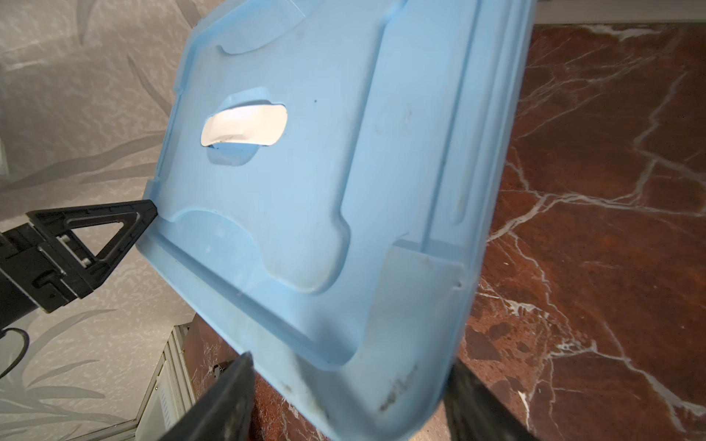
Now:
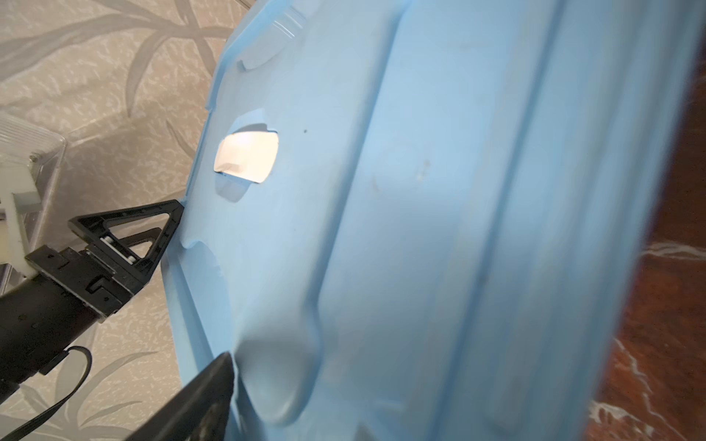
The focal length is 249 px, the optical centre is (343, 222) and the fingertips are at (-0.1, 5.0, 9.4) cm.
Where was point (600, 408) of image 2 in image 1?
[519, 306]
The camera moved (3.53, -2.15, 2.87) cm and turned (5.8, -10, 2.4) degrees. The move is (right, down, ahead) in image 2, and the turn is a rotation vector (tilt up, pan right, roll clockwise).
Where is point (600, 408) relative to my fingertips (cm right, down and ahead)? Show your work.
Same point in image 1: (519, 306)
Lens distortion: small
With the camera's turn undone = (519, 306) rotated by (-5.8, 10, -2.4) degrees = (610, 342)
Parallax in y = 342 - 408 = -66 px
Pixels from centre = 342 - 222 = 120 px
Depth = (focal length * move down - pixels from centre * move ahead) / parallax = (249 * (-2.15) - 120 * 2.87) / (-66) = (-535.35 - 344.4) / (-66) = -879.75 / (-66) = 13.3 cm
Right of the camera ≈ 13.8 cm
Down from the camera ≈ 9.3 cm
Offset = (right, down, depth) - fingertips = (13.8, 9.3, 13.3) - (-0.1, 5.0, 9.4) = (13.9, 4.3, 3.9) cm
Between the fingers? no
